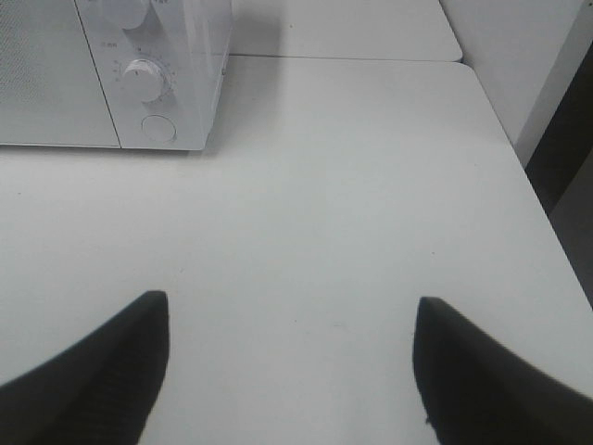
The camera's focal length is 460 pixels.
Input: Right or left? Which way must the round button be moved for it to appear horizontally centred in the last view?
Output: Right
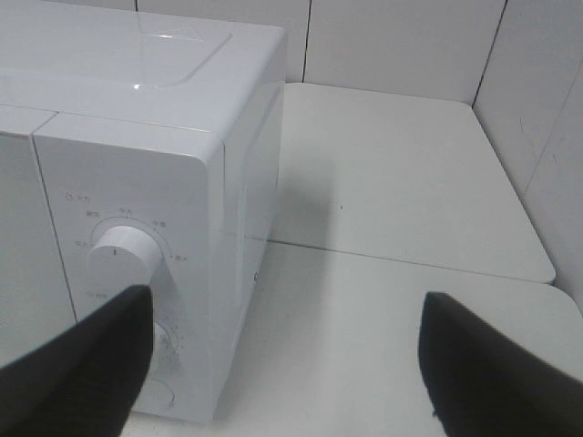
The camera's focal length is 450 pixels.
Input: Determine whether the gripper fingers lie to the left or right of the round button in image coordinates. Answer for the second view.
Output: Right
